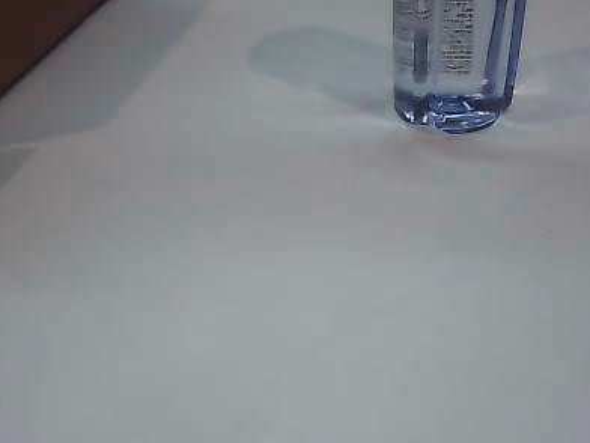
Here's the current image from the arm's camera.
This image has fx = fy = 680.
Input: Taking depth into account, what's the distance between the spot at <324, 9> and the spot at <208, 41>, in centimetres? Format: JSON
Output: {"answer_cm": 8.5}
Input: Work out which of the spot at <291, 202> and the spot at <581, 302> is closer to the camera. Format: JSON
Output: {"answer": "spot at <581, 302>"}
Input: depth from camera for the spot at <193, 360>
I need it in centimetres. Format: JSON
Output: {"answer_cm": 25.0}
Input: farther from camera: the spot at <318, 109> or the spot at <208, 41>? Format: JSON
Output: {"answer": "spot at <208, 41>"}
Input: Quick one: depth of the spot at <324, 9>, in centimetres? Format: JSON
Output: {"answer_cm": 48.0}
